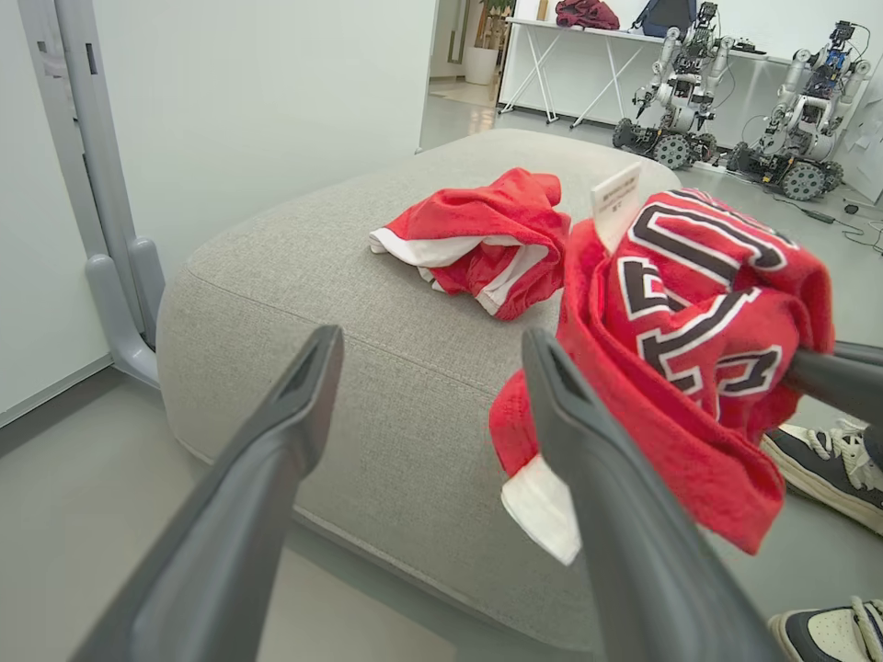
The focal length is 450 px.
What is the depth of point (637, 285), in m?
0.173
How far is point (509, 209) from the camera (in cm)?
32.8
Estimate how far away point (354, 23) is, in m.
0.950
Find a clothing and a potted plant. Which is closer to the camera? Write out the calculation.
Clothing: at (477, 235), depth ≈ 33.8 cm
Potted plant: at (489, 38), depth ≈ 437.3 cm
Comparison: 33.8 < 437.3
Closer: clothing
